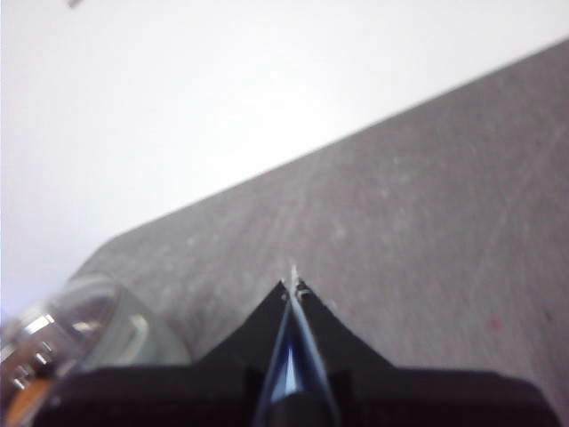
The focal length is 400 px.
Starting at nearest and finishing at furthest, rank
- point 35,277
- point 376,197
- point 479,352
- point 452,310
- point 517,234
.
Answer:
point 479,352, point 452,310, point 517,234, point 376,197, point 35,277

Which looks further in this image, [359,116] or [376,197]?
[359,116]

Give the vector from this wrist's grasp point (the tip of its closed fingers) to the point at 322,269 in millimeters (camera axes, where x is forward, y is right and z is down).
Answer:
(348, 37, 44)

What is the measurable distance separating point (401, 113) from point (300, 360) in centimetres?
71.5

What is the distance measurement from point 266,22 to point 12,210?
2.921 feet

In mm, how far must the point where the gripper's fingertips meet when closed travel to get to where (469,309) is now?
254

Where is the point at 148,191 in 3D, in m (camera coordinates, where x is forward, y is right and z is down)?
(0.989, -0.352, -0.051)

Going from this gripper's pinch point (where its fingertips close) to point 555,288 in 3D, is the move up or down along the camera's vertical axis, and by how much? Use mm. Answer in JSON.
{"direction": "down", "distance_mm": 33}

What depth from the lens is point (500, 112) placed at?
56.4cm

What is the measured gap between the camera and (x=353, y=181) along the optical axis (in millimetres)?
625

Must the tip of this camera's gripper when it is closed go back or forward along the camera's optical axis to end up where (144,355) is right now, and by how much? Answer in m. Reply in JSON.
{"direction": "forward", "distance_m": 0.192}

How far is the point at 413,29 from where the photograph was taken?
2.234 ft

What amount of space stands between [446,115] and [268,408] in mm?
647

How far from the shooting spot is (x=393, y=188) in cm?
54.8

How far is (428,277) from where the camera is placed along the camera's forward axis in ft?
1.26

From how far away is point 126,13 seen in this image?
2.491 feet

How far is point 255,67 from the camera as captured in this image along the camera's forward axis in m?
0.77

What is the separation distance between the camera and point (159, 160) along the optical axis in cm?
93.3

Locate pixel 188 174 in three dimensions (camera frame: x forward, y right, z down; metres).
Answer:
(0.938, -0.240, -0.088)

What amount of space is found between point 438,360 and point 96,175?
3.036 ft

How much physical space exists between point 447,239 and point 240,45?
54.5cm

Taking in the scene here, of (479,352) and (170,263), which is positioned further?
(170,263)

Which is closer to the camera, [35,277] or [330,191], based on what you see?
[330,191]

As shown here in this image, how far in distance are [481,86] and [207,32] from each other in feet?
1.62

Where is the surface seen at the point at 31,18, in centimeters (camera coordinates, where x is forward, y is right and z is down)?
(79.7, -51.9, -38.8)

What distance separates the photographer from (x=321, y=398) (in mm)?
80

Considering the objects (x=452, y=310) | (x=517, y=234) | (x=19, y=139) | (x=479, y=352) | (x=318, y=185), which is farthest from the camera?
(x=19, y=139)
